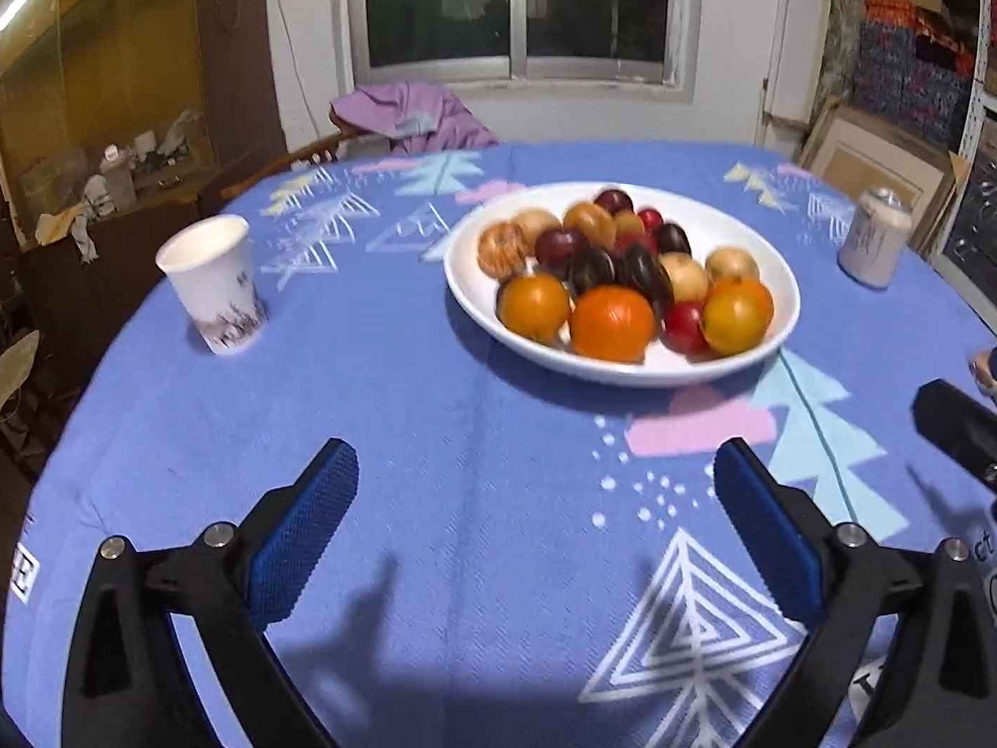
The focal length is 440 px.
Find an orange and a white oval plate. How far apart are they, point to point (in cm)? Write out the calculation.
Orange: pixel (614, 320), depth ≈ 22.7 cm
White oval plate: pixel (709, 227), depth ≈ 36.6 cm
Gap across the image ≈ 14.4 cm
Depth gap = 36.6 - 22.7 = 13.9 cm
Distance = √(gap across the image² + depth gap²) = √(14.4² + 13.9²) = 20.0 cm
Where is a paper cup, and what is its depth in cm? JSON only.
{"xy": [204, 260], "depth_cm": 21.4}
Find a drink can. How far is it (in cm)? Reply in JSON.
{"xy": [878, 233], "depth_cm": 30.9}
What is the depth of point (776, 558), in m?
0.070
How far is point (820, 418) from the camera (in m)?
0.225
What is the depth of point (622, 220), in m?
0.349
